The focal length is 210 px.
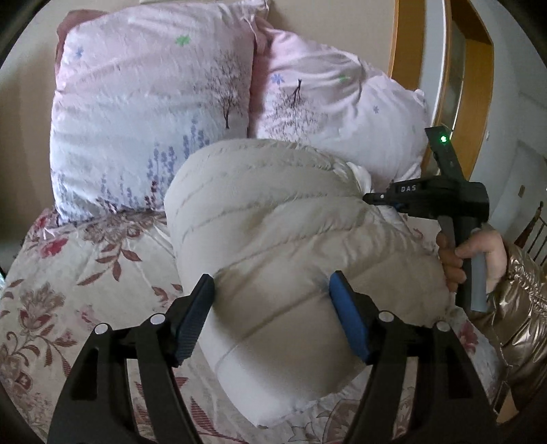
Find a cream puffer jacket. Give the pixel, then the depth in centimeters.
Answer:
(294, 239), 15.0 centimeters

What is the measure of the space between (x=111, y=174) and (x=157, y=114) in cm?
11.6

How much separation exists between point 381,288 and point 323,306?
0.184 ft

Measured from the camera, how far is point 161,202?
30.1 cm

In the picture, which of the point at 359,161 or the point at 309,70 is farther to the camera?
the point at 359,161

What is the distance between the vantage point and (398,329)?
0.064 meters

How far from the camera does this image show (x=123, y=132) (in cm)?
23.3

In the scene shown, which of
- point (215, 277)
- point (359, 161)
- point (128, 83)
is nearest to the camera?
point (215, 277)

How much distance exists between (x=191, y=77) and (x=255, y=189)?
0.222 m

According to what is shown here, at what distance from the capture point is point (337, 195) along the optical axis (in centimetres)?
20.2

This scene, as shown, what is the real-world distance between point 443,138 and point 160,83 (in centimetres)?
36.9

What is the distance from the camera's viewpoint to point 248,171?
0.644ft

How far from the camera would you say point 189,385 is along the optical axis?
13.1 cm

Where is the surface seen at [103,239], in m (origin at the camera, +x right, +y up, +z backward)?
(-0.255, -0.027, -0.243)

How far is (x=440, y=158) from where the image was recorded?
0.154m

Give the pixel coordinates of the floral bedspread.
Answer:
[68,273]

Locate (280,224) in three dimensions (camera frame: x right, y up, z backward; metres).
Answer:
(0.006, -0.002, -0.160)

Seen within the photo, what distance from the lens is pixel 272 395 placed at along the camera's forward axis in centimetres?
8.1

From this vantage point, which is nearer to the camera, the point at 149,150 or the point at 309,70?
the point at 149,150
